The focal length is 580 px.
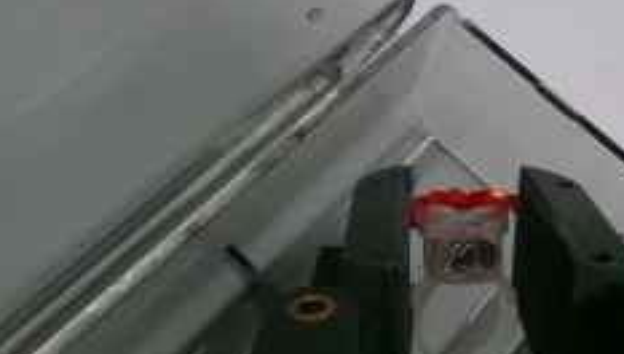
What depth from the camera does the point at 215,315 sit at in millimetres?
134

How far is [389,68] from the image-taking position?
0.117 meters

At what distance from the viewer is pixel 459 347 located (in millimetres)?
123

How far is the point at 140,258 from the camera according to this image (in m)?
0.101

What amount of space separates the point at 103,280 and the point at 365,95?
0.190 feet

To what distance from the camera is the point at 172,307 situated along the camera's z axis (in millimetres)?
124

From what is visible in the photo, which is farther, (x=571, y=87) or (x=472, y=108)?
(x=571, y=87)

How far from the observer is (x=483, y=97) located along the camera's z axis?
0.126 m

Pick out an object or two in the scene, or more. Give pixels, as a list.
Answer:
- small ring [461,248]

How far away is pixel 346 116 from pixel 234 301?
0.163 feet

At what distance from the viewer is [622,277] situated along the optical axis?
69mm

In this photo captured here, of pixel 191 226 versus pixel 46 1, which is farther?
pixel 46 1

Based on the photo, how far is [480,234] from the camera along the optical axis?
0.300 feet

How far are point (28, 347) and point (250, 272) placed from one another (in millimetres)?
49

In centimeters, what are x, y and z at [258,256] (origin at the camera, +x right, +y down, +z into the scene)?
(-1.2, 1.8, 13.7)

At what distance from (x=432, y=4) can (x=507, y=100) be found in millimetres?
62

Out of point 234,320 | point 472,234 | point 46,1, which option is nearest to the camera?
point 472,234

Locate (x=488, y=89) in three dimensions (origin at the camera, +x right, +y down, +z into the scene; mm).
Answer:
(38, -19, 123)
